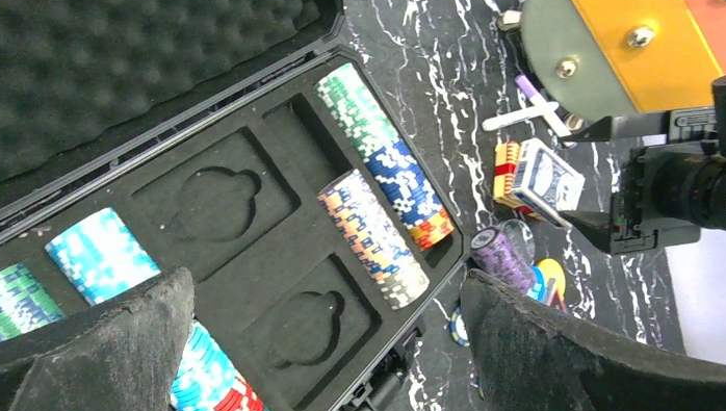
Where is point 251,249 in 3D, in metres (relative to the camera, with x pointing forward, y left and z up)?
(0.284, 0.072, -0.028)

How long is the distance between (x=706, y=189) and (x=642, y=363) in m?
0.36

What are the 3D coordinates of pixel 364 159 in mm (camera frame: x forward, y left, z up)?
(348, 0, 35)

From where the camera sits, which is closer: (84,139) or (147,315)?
(147,315)

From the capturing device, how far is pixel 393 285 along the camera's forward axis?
1.088 ft

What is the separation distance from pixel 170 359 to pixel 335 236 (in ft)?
0.67

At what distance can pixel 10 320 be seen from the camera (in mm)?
198

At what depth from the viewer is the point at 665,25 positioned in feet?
1.50

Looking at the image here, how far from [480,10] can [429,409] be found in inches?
17.90

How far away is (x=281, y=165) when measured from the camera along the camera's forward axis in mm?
309

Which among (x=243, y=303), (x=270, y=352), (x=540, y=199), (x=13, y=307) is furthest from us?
(x=540, y=199)

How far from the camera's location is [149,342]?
10.8cm

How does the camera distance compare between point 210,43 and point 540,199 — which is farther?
point 540,199

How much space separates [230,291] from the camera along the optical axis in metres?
0.27

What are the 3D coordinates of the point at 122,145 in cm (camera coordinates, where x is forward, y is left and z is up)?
(25.0, 13.9, 3.5)

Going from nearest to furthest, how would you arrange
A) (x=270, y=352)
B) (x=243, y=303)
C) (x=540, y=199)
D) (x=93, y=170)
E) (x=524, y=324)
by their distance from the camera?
(x=524, y=324) → (x=93, y=170) → (x=243, y=303) → (x=270, y=352) → (x=540, y=199)

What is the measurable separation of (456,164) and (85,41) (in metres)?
0.35

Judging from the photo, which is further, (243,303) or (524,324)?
(243,303)

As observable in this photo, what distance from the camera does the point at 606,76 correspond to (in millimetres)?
519

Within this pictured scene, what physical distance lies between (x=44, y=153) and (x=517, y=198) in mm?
431

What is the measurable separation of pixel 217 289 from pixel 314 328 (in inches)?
3.38

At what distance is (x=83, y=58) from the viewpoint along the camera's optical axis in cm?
23.6

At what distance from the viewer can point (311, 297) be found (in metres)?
0.33
